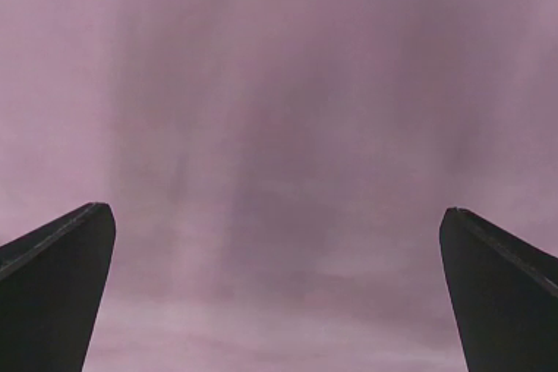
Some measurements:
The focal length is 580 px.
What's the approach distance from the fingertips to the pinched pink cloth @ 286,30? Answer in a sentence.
Measured along the approach axis, the fingertips are short of the pinched pink cloth @ 286,30 by 4.9 cm.
